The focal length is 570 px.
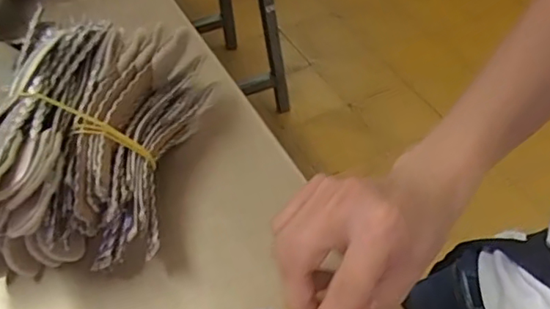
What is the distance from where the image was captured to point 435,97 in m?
1.770

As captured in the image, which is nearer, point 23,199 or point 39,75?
point 23,199

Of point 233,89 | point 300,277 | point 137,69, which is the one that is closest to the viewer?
point 300,277

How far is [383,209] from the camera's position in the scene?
26.8 centimetres

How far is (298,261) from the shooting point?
0.268 m

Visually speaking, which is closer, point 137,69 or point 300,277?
point 300,277

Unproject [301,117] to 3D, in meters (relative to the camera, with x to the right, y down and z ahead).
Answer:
(0.069, -0.096, 1.484)

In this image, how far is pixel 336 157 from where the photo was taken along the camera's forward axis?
1.414 m

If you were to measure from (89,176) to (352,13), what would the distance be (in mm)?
1625

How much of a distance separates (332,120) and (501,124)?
1134 mm

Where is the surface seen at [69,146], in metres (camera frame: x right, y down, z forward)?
(-0.121, -0.004, 0.342)

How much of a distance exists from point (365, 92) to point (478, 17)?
0.764m

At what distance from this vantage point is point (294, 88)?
5.105 ft

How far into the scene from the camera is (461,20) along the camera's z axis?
200.3 centimetres

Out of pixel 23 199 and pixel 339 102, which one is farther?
pixel 339 102

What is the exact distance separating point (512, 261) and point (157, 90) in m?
0.279

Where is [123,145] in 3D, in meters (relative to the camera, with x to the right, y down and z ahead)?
(-0.093, -0.005, 0.353)

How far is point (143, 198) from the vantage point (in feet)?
1.129

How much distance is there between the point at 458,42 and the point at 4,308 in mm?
1867

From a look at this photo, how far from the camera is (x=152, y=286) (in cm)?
34.3

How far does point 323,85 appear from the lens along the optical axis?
157.3cm

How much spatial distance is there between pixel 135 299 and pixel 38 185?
9.2 centimetres

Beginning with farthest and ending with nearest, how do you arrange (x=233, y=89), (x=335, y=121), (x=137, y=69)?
(x=335, y=121)
(x=233, y=89)
(x=137, y=69)
